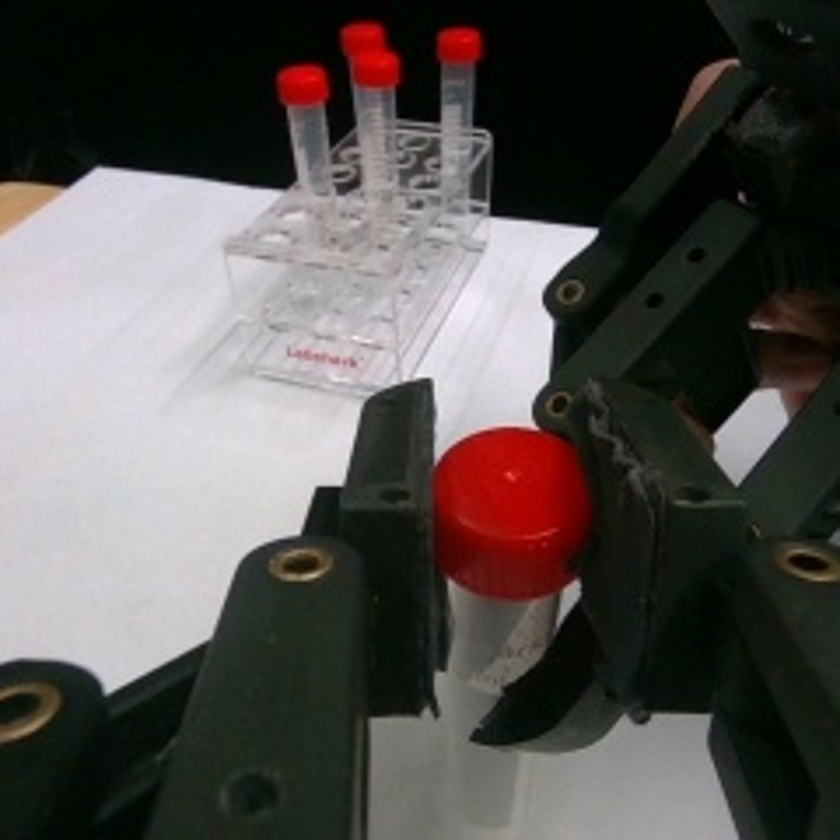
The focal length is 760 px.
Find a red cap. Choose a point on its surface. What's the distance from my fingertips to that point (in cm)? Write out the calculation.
Where the fingertips would meet: at (502, 471), depth ≈ 11.4 cm
Red cap: at (512, 505), depth ≈ 8.2 cm
Forward = object depth − fingertip depth = 8.2 − 11.4 = -3.2 cm
Right of the fingertips ≈ -0.1 cm
Down from the fingertips ≈ 0.2 cm
Total distance = √(forward² + right² + down²) = √((-3.2)² + (-0.1)² + 0.2²) = 3.2 cm
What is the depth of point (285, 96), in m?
0.335
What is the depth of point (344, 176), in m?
0.392
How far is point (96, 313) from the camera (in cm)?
41.9
